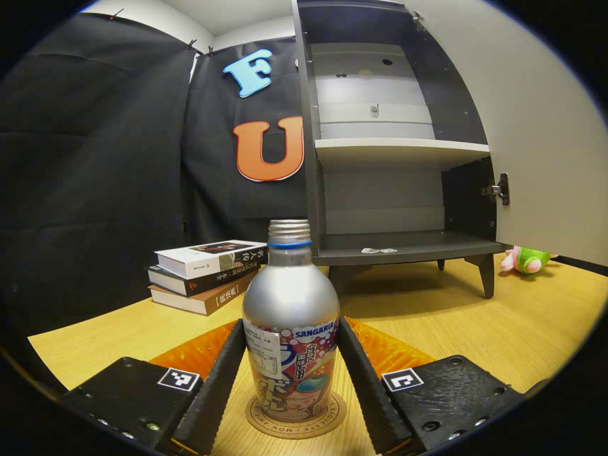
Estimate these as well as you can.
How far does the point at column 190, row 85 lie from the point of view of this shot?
79.9 centimeters
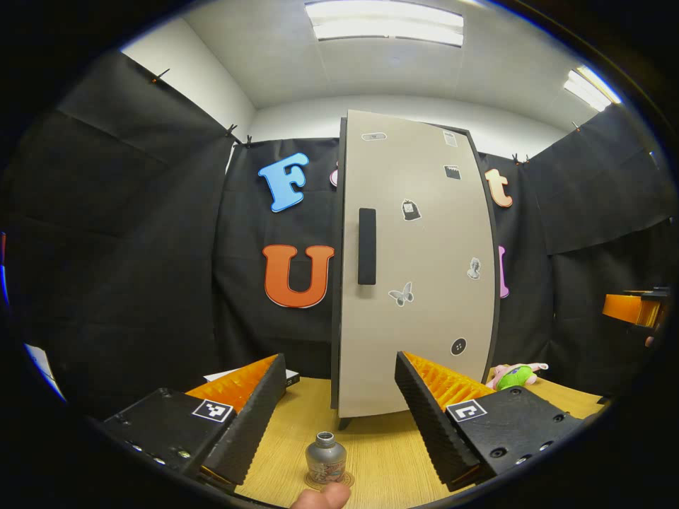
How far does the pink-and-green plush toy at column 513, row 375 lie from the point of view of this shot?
38.6 centimeters
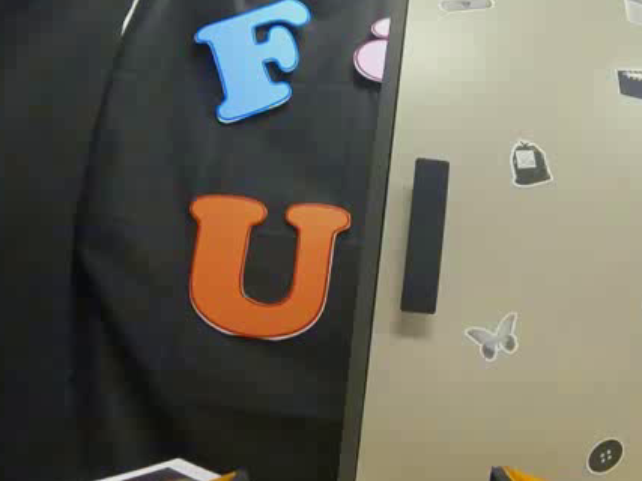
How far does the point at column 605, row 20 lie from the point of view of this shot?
42.4 centimeters
